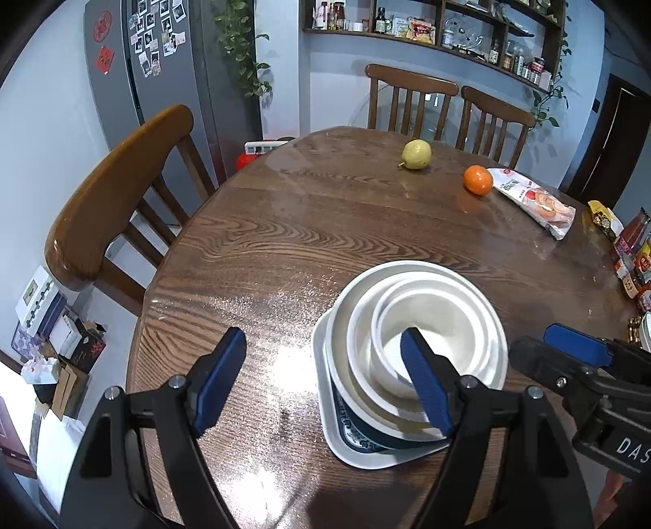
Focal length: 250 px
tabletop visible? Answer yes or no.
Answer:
yes
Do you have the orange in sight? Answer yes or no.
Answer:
yes
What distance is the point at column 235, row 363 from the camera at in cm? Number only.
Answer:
9
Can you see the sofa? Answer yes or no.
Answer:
no
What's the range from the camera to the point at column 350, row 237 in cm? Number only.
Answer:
32
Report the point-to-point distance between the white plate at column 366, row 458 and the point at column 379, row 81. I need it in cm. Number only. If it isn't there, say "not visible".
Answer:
140
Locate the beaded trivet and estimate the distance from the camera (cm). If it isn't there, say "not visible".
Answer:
not visible
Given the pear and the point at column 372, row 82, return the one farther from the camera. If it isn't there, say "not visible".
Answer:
point at column 372, row 82
